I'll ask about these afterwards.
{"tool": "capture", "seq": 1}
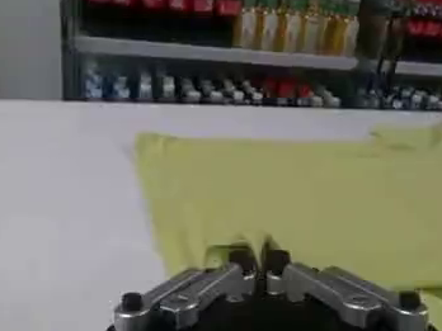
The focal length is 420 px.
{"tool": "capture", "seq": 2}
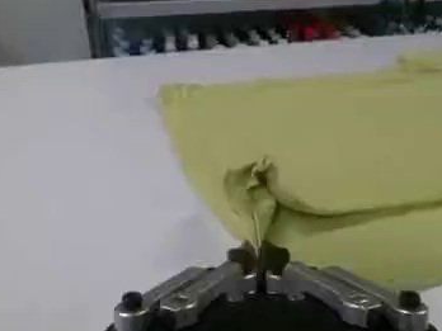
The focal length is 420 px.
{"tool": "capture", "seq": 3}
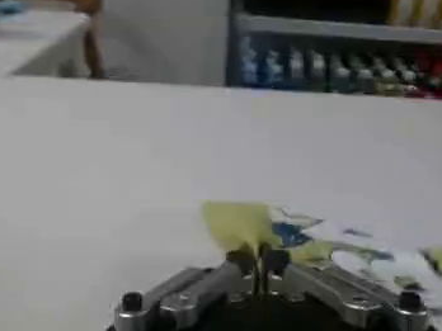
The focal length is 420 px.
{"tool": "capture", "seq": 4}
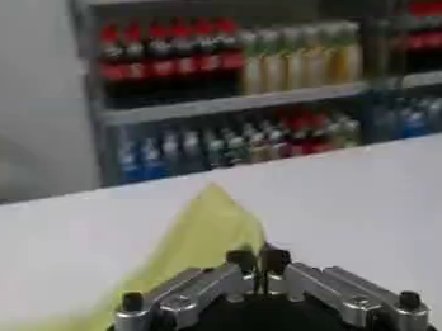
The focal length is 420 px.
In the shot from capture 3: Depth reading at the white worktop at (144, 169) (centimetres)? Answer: About 41 cm.
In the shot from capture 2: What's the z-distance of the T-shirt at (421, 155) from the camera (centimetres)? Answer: About 31 cm.
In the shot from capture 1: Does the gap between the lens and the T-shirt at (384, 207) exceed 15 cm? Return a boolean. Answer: True
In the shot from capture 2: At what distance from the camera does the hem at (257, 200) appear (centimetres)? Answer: About 26 cm.
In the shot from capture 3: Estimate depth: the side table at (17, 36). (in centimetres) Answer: About 77 cm.
